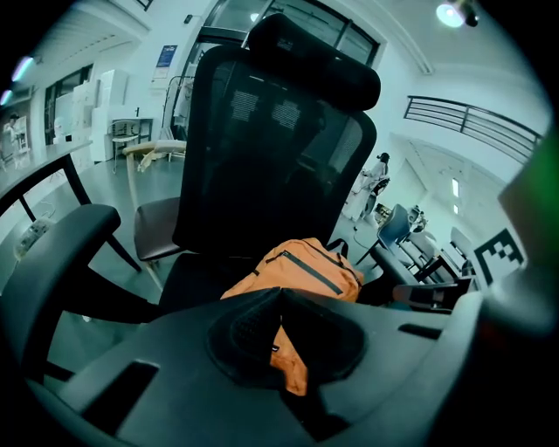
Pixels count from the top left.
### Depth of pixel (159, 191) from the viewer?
120 cm.

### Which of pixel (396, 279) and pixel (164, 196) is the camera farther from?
Pixel (164, 196).

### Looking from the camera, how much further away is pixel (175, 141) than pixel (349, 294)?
18 cm.

